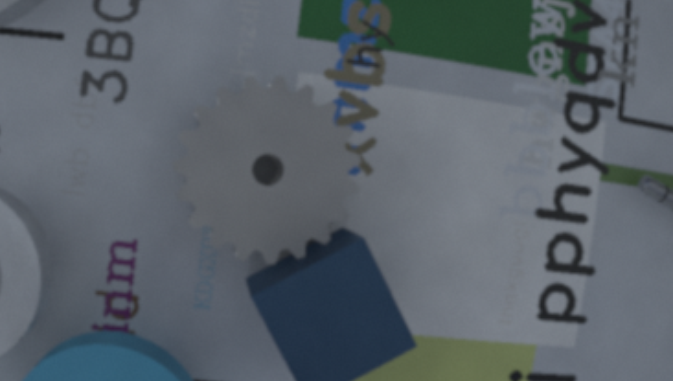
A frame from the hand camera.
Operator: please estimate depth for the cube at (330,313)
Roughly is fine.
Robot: 0.21 metres
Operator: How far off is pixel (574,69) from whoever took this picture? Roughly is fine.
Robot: 0.26 metres
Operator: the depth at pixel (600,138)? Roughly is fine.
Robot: 0.26 metres
